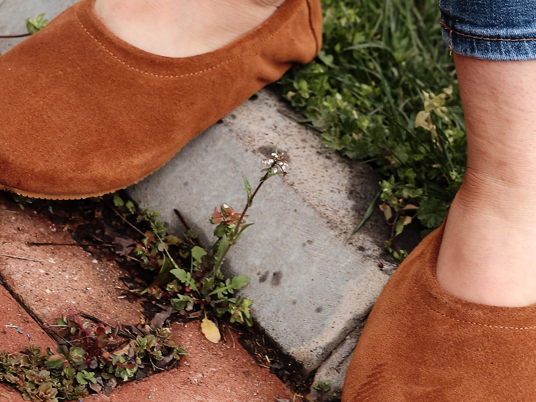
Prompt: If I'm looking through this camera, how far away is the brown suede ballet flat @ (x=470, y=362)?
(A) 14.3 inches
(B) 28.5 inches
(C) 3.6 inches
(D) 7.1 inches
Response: B

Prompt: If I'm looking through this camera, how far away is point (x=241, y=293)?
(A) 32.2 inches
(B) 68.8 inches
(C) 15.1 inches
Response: A

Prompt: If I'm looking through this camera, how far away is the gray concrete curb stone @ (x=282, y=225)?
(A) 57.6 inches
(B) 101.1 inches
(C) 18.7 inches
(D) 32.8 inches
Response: D

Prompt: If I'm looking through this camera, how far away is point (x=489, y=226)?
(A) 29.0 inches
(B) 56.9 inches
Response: A

